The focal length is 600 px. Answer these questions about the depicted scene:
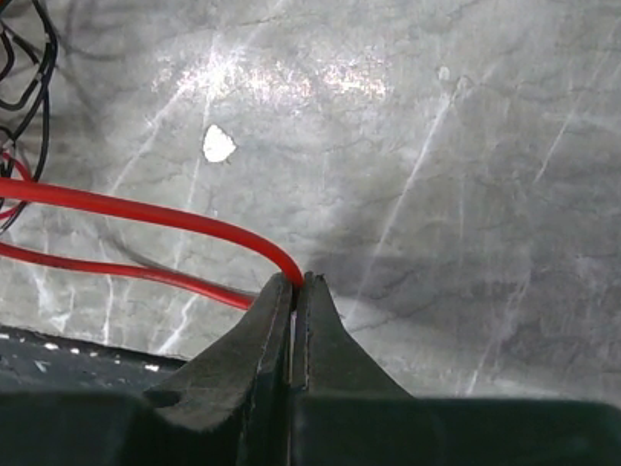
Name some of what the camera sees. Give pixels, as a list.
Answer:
- red wire (95, 202)

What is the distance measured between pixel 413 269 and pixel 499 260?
0.81 inches

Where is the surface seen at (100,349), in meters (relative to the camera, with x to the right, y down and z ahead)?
(-0.070, 0.039, 0.204)

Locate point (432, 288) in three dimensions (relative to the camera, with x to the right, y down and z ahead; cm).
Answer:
(3.0, 1.3, 14.7)

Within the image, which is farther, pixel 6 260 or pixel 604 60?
pixel 6 260

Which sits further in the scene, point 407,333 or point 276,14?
point 407,333

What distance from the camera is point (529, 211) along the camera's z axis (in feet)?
0.426

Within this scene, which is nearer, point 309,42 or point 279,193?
point 309,42

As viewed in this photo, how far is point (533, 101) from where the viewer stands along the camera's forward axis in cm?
11.9

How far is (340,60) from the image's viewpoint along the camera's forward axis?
129 mm

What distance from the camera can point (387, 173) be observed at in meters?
0.138

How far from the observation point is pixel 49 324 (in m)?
0.207

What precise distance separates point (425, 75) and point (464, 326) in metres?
0.063

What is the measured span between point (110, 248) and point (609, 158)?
0.446 feet

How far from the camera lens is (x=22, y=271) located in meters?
0.200

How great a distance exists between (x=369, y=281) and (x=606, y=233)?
56mm

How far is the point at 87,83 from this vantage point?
0.156 metres

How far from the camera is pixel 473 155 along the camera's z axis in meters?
0.129
